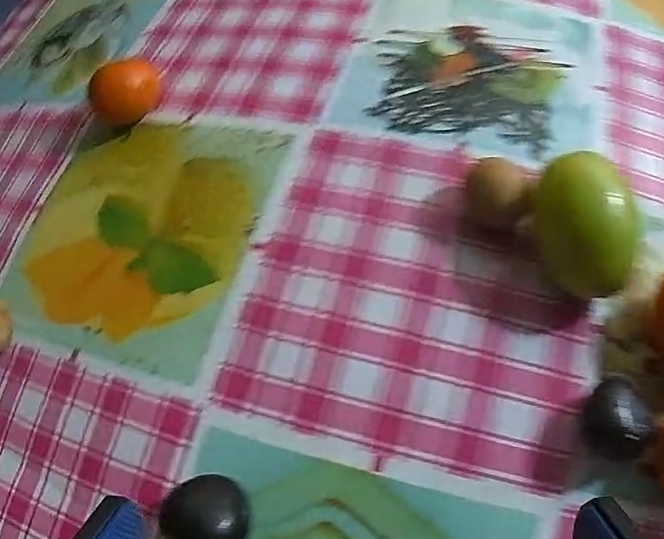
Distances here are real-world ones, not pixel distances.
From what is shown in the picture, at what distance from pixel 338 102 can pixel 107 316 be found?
131 millimetres

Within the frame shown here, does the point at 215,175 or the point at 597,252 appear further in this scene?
the point at 215,175

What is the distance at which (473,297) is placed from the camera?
7.00 inches

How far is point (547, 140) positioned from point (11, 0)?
410mm

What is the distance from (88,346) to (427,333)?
0.126 m

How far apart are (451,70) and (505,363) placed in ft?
0.457

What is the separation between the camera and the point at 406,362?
0.170 m

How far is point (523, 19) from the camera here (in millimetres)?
244

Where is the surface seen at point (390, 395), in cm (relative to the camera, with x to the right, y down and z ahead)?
(1.9, 4.0, 16.5)

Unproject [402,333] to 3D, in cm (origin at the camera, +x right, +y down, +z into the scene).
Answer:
(2.3, 2.1, 17.5)

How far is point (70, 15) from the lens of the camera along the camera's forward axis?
297 millimetres

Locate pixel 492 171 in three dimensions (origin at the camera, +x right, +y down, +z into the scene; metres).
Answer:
(0.055, -0.035, 0.176)

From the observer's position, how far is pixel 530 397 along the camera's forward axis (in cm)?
16.0

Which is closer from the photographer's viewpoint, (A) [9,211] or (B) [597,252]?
(B) [597,252]

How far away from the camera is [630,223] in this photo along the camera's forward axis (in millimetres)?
149

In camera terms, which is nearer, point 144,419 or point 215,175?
point 144,419

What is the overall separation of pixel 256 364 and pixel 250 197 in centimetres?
6.9

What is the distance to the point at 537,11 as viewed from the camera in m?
0.247

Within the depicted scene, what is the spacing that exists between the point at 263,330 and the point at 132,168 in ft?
0.337

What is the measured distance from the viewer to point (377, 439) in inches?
6.26

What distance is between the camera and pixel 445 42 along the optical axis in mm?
238

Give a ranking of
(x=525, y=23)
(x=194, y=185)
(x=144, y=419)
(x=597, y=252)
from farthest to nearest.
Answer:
(x=525, y=23), (x=194, y=185), (x=144, y=419), (x=597, y=252)

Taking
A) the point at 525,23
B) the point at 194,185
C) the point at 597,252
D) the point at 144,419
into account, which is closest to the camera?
the point at 597,252
